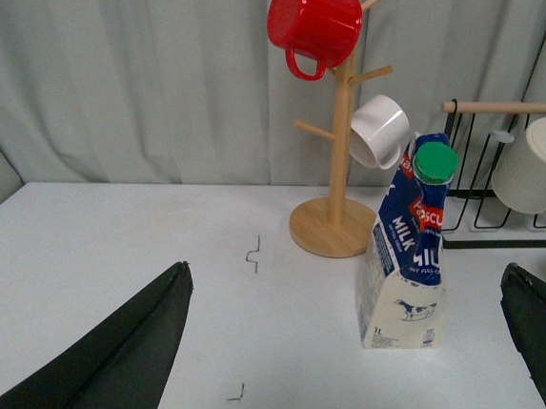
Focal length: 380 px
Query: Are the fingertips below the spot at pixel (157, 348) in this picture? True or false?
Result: false
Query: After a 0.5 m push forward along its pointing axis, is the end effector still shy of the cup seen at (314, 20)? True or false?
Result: false
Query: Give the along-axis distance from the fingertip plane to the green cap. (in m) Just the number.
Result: 0.176
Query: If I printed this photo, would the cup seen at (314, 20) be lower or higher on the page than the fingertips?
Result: higher
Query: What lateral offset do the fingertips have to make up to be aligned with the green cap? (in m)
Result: right: 0.090
